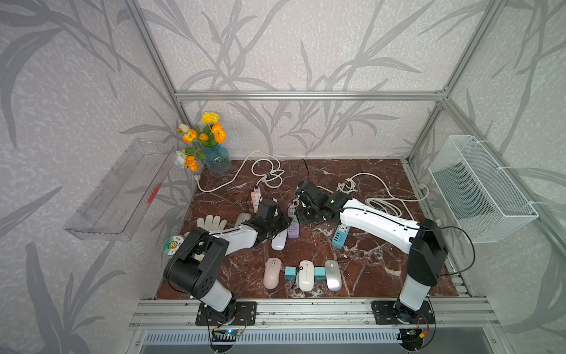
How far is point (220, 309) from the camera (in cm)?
61.6
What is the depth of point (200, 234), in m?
0.495
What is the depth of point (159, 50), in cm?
82.9
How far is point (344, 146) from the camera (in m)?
1.217
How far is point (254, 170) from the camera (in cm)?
112.3
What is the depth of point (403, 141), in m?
1.191
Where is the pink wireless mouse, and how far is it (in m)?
(273, 265), 0.828 m
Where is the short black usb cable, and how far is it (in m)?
(344, 255), 0.884 m
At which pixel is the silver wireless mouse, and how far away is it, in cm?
(332, 270), 82.7 cm
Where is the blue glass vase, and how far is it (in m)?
(219, 164), 1.085 m
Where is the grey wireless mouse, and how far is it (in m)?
(242, 216), 0.975 m
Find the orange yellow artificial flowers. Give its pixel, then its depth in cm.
(211, 133), 80.8 cm
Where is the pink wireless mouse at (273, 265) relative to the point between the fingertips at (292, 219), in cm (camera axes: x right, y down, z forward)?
-7.2, 15.8, -10.2
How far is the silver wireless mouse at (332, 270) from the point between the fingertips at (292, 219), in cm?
25.5
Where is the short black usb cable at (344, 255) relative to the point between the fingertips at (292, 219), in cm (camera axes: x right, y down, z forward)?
21.3, 14.0, -4.6
